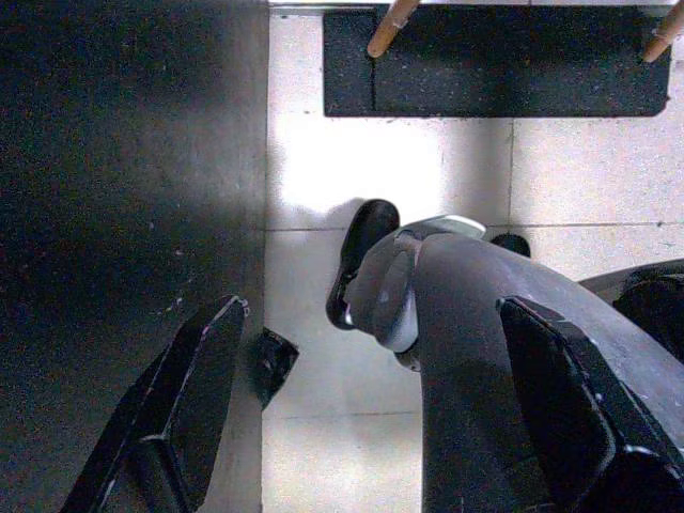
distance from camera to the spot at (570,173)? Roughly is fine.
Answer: 67 centimetres
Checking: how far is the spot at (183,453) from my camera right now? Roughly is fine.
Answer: 7 centimetres
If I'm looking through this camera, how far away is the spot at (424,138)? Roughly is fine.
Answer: 64 centimetres
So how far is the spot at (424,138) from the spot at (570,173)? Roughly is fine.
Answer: 23 centimetres
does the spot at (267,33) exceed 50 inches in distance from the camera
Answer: No
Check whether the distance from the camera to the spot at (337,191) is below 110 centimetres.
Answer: Yes
